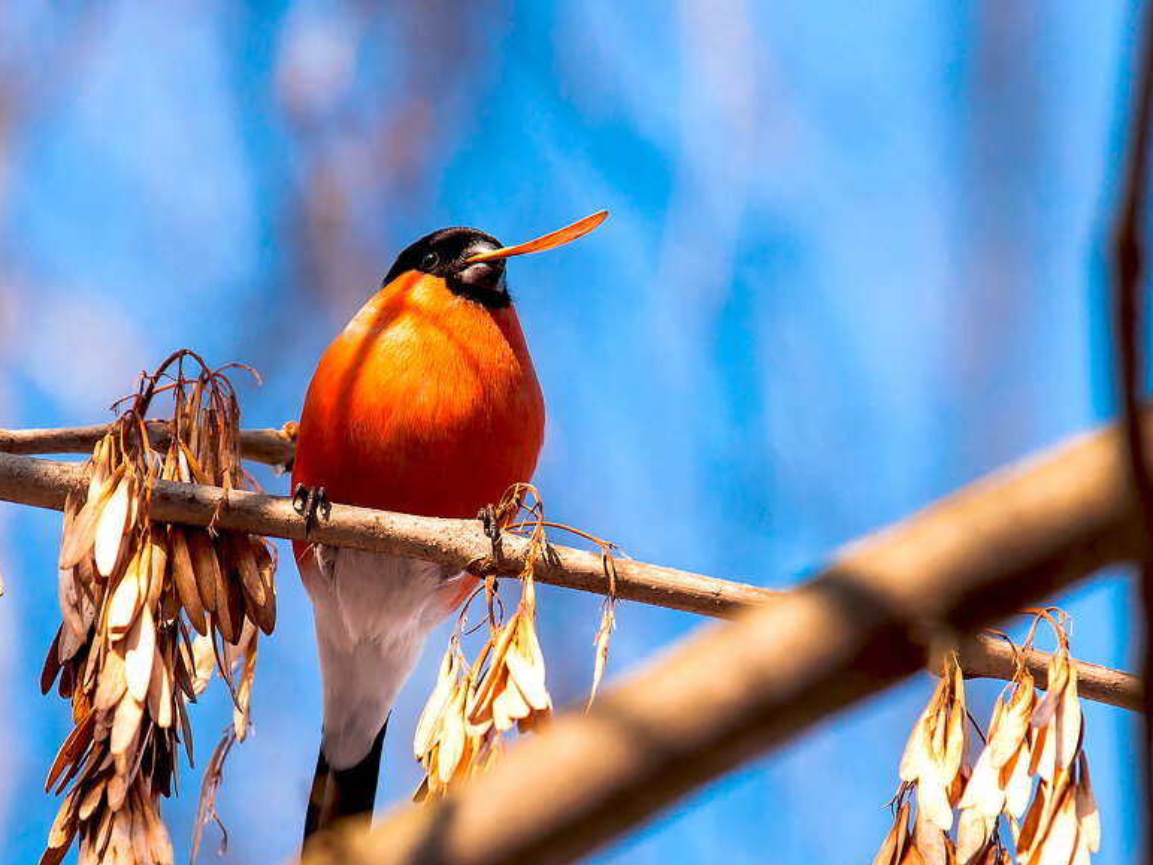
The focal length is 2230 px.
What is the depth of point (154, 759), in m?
0.365
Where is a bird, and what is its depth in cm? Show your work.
Pixel: (406, 454)
Opposite edges: (303, 847), (471, 229)
Size in pixels = sqrt((471 - 303)**2 + (847 - 229)**2) = 640 px
True size ~ 15.0 cm
Distance = focal length * true size / size in pixels = 2230 * 15.0 / 640 = 52.3 cm
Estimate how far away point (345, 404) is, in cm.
50.1
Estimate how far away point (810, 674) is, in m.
0.212
